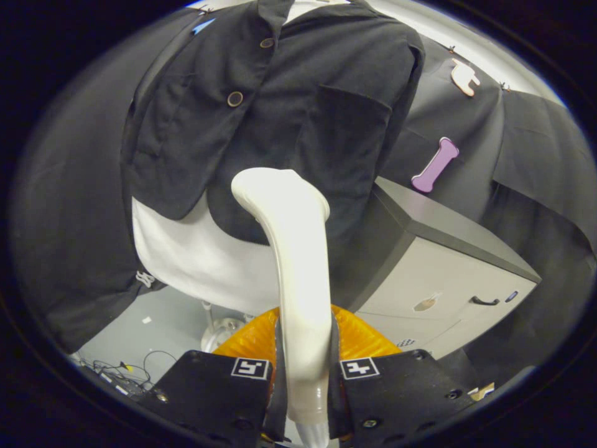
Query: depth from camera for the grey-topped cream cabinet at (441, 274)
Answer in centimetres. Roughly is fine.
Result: 19 cm.
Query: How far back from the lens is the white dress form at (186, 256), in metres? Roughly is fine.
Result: 0.27 m.
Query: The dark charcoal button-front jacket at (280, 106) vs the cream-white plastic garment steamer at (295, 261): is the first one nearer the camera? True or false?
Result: False.
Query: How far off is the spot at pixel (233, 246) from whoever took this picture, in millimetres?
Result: 268 mm.
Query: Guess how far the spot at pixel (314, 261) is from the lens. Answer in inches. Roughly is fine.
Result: 5 in.
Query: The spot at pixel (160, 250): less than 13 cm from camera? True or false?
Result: False.
